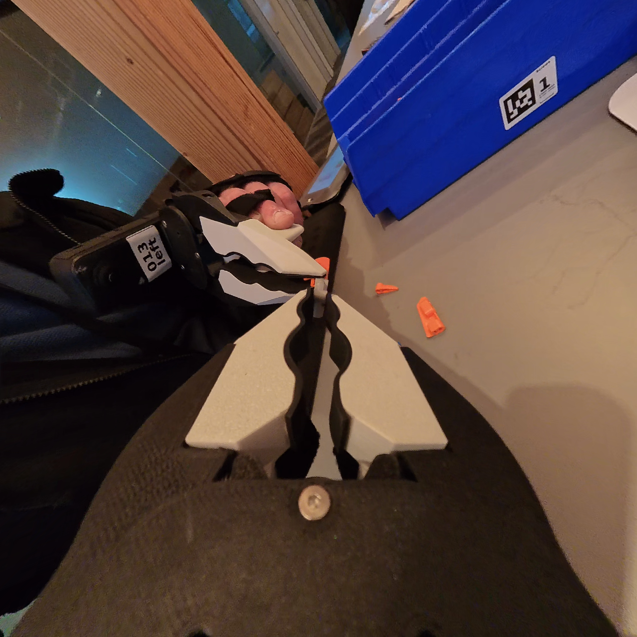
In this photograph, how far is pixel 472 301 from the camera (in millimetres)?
201

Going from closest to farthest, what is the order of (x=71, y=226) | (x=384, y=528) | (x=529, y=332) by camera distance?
(x=384, y=528) < (x=529, y=332) < (x=71, y=226)

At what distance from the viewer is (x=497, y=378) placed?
6.56 inches

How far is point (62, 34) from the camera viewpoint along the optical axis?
1.551ft

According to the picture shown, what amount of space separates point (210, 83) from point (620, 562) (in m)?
0.770

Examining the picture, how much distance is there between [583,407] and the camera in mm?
136

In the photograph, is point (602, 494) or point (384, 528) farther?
point (602, 494)

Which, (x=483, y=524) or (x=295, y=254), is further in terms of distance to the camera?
(x=295, y=254)

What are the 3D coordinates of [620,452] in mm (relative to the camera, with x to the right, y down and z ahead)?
(137, 61, 121)

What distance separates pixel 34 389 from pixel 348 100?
48.0cm

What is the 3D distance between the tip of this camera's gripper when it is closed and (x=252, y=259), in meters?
0.059

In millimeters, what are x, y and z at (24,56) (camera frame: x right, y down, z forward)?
(-2118, -1889, 1925)

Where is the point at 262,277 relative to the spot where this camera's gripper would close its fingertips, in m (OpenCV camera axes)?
(-0.041, -0.015, 0.040)

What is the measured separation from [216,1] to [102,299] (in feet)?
16.004

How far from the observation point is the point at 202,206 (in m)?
0.185

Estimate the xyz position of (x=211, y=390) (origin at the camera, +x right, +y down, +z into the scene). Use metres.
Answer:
(-0.031, 0.021, 0.076)

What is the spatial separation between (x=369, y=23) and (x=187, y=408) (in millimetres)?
1110

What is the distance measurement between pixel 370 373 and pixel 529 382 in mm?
130

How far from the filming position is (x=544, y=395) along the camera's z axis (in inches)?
5.82

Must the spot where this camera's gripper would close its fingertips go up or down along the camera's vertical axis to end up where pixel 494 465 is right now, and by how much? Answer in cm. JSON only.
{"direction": "down", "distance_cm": 4.8}

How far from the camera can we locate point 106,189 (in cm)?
223.9

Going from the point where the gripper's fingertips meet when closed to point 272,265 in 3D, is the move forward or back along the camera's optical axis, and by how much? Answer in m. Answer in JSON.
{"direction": "forward", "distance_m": 0.019}

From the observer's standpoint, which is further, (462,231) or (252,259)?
(462,231)

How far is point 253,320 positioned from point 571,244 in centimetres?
33.7

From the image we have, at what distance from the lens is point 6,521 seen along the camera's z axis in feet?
0.650

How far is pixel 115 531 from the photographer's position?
0.049 metres

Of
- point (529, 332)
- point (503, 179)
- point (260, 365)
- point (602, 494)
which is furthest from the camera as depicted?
point (503, 179)
